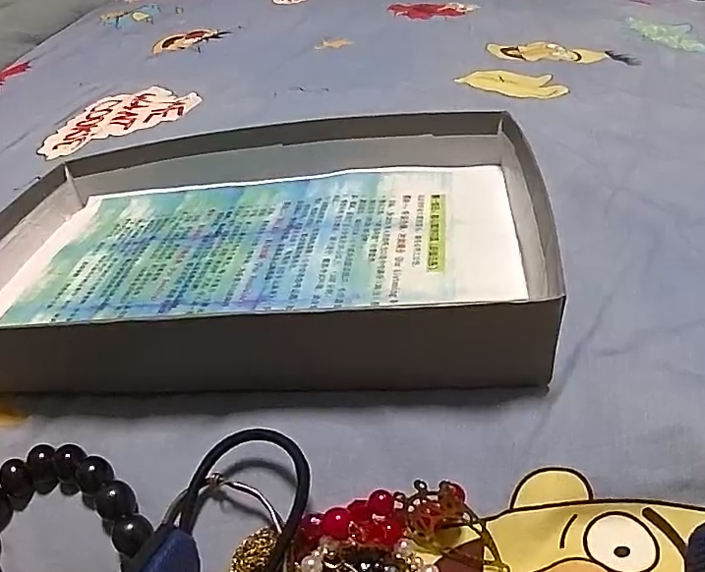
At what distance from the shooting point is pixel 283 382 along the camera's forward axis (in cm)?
20.7

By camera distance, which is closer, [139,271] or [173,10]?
[139,271]

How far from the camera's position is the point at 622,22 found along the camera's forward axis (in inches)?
28.56

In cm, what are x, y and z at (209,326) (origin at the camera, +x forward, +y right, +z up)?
(19.4, -4.7, -1.2)

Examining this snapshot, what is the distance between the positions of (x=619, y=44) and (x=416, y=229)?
1.608 ft

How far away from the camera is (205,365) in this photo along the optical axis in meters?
0.206

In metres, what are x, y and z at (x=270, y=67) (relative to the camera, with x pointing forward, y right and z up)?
(0.608, -0.090, 0.231)

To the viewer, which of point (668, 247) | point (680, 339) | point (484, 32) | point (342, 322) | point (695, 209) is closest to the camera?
point (342, 322)

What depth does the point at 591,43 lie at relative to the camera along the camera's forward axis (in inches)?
24.31

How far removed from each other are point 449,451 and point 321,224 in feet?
0.517

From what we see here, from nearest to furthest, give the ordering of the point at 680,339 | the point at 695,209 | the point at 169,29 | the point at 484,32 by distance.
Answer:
the point at 680,339 → the point at 695,209 → the point at 484,32 → the point at 169,29

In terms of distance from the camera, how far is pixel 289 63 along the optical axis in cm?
61.1

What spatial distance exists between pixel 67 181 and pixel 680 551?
0.405 metres

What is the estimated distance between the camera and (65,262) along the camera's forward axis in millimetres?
325

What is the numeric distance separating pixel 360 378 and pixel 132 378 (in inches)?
3.43

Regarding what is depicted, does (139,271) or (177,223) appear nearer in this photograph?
(139,271)

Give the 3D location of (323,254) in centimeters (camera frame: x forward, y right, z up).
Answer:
(28.6, -1.4, 1.5)

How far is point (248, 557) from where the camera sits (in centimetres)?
16.8

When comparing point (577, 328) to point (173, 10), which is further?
point (173, 10)

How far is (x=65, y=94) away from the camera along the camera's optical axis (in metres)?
0.655

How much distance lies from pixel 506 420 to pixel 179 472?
11.2 centimetres

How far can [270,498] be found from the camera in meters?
0.182

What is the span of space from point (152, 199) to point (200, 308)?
0.143 meters
